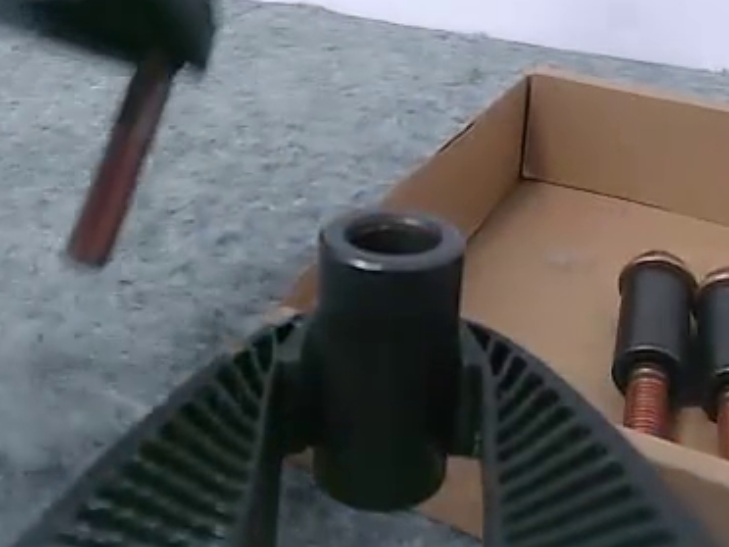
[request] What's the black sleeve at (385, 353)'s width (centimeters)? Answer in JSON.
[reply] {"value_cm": 2.0}
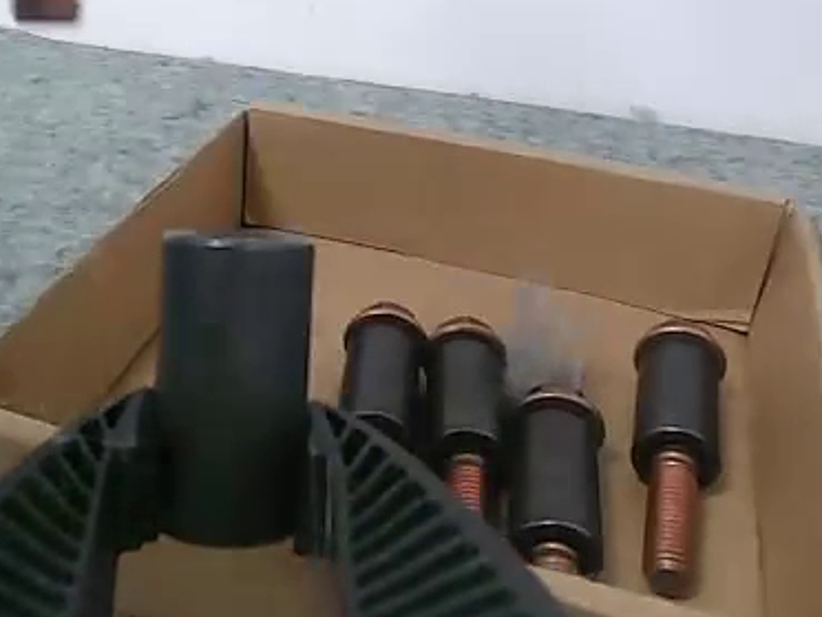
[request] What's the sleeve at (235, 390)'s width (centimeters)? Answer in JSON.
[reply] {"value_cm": 1.8}
